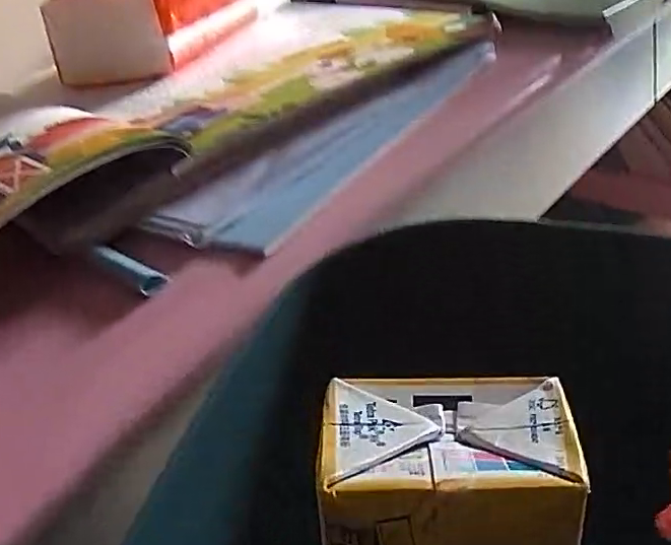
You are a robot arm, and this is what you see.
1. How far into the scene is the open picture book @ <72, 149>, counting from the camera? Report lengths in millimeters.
272 mm
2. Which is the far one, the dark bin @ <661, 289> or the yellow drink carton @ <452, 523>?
the dark bin
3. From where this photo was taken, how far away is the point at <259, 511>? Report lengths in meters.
0.223 m
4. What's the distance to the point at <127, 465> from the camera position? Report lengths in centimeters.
21.7 cm
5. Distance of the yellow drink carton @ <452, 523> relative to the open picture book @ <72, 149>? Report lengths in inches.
8.6 in
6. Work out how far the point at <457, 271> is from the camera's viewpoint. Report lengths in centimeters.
25.8 cm
